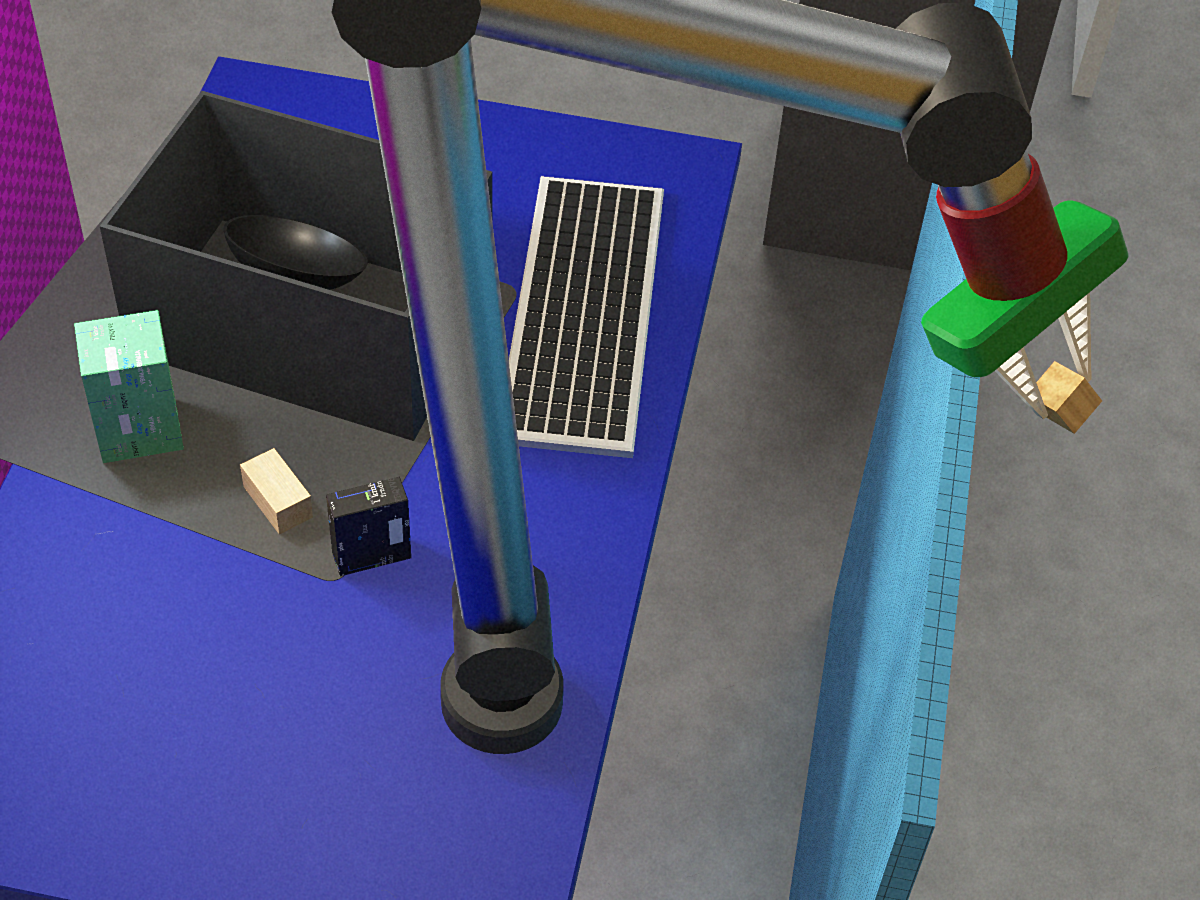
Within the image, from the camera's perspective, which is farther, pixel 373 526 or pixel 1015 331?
pixel 373 526

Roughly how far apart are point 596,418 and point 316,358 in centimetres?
26.7

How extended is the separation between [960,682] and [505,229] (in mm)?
1018

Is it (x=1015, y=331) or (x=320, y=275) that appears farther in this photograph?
(x=320, y=275)

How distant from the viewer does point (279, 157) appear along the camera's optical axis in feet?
6.224

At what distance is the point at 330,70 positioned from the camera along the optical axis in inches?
133.19

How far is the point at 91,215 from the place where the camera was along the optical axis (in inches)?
123.41

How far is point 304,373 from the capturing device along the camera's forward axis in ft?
5.934

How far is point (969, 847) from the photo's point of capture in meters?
2.486

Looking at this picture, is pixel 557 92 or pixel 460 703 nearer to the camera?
pixel 460 703

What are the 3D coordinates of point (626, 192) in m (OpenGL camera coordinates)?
(0.028, 0.268, -2.031)

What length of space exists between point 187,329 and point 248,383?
78 mm

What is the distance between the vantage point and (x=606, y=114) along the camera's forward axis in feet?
10.962

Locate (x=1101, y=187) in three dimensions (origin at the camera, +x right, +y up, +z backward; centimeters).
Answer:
(84.4, 44.2, -327.8)

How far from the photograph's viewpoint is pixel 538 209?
201.3cm

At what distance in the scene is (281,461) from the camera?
1.765 meters

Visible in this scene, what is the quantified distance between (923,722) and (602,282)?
83.9 centimetres

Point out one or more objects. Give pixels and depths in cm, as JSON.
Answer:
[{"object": "box", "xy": [128, 386], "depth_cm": 172.6}, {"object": "keyboard", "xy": [584, 316], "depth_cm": 191.9}]
